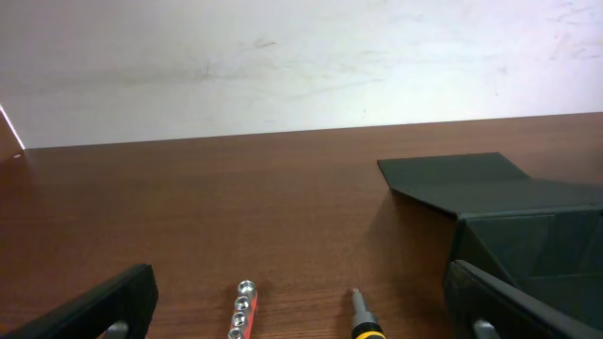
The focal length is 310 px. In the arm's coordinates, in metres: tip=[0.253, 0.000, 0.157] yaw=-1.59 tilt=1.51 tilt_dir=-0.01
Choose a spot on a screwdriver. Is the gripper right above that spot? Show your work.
Screwdriver: pixel (361, 324)
Where the gripper would land: below the picture
Gap right in the picture ≈ 0.039 m
Gap up in the picture ≈ 0.082 m
Picture right, in the arm's axes = (cos(yaw), sin(yaw)) = (cos(-1.59), sin(-1.59)) = (-0.019, -1.000)
Picture up, in the arm's axes = (-sin(yaw), cos(yaw)) = (1.000, -0.019)
Move = gap right · picture right + gap up · picture up = 0.039 · (-0.019, -1.000) + 0.082 · (1.000, -0.019) = (0.081, -0.041) m
New position = tip + move = (0.253, 0.000) + (0.081, -0.041) = (0.334, -0.041) m
Distance to move = √(0.081² + (-0.041)²) = 0.091 m
Lined up (within 0.02 m)? 0.091 ≥ 0.02, so no
